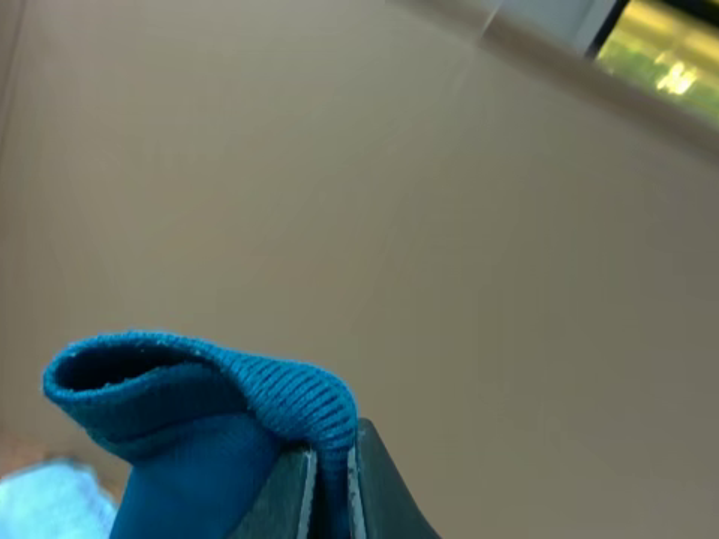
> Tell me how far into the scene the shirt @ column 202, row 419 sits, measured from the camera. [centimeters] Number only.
9.5
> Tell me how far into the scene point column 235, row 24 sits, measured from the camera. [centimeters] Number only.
51.9
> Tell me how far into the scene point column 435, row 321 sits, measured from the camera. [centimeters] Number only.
56.4
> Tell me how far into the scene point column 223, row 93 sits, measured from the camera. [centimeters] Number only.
53.8
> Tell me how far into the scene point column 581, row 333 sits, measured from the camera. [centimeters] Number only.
54.2
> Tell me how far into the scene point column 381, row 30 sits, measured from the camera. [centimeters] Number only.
50.2
